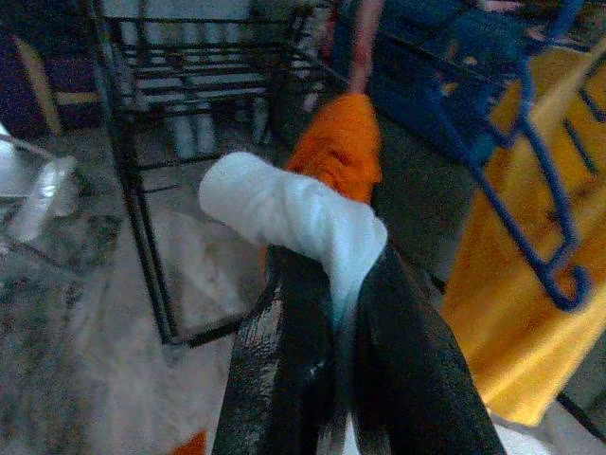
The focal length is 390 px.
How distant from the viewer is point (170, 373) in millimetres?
862

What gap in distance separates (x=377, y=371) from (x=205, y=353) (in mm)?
913

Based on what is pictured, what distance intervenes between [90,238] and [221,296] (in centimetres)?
45.6

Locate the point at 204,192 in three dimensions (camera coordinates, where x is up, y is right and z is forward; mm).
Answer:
(9, -27, 103)

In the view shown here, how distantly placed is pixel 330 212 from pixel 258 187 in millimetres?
20

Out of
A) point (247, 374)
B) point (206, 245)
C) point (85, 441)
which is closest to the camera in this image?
point (247, 374)

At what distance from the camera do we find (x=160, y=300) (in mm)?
881

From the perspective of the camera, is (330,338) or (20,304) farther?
(20,304)

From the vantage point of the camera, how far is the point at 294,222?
74 mm

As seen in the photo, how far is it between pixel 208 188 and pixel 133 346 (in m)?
0.937

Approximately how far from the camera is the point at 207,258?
110.5 cm

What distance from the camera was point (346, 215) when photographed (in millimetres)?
71

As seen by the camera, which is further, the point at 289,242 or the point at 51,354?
the point at 51,354

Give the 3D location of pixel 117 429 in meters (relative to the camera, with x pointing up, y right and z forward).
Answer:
(-0.414, -0.383, 0.782)

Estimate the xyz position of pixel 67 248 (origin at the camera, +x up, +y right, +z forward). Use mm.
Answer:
(-64, -681, 1100)

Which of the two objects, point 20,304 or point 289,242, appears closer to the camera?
point 289,242

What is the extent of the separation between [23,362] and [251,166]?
1048 millimetres

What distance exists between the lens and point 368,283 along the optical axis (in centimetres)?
6.5

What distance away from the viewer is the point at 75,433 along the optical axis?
0.778 metres

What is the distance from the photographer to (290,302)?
6.3 cm

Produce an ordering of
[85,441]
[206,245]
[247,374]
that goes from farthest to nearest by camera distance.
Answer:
[206,245]
[85,441]
[247,374]

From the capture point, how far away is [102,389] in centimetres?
83.5
